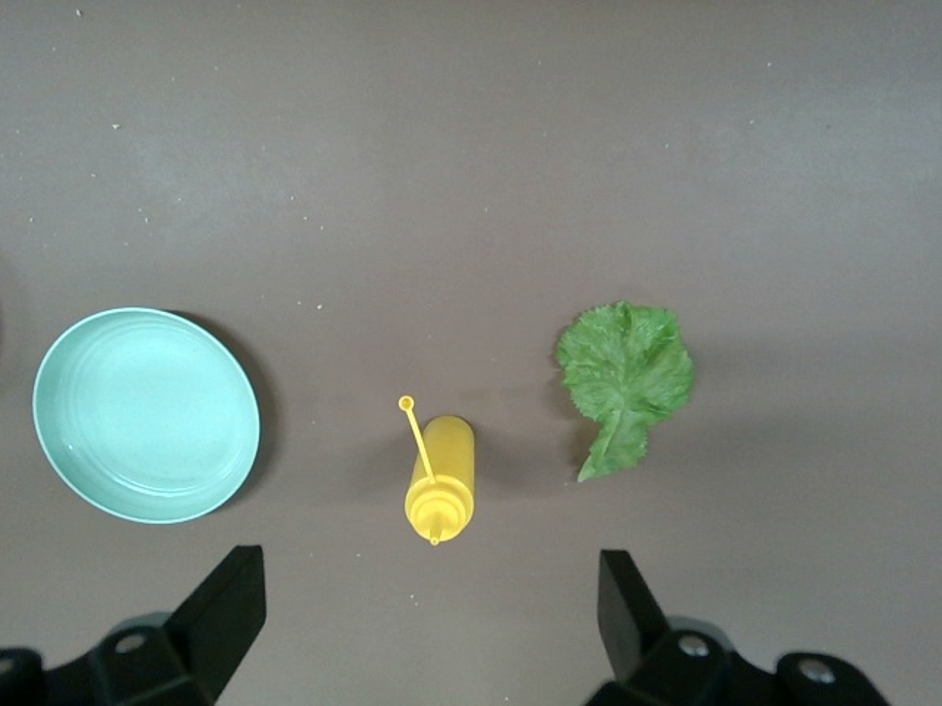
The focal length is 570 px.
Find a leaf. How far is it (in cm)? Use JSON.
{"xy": [623, 356], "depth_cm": 50.1}
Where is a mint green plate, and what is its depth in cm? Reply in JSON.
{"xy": [144, 408], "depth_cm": 51.5}
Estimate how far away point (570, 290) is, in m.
0.501
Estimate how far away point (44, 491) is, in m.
0.538
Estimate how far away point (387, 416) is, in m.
0.523
